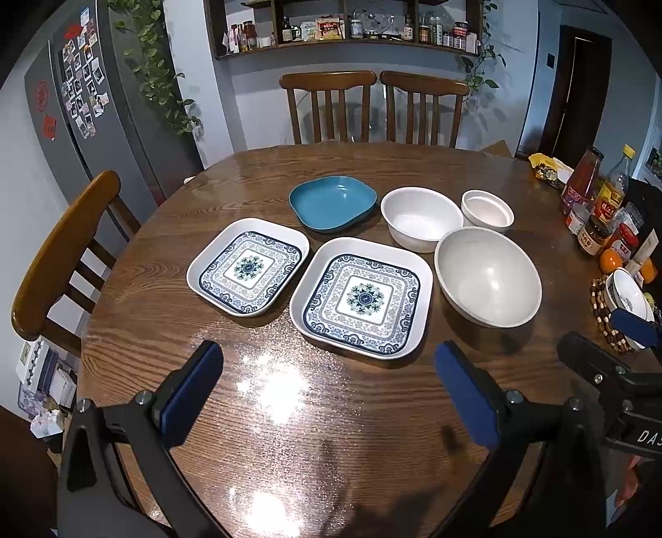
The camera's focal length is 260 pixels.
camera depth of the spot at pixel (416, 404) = 8 inches.
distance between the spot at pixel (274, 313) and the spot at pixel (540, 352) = 13 inches.
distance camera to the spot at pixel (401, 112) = 43 inches.
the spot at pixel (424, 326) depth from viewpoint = 10 inches.
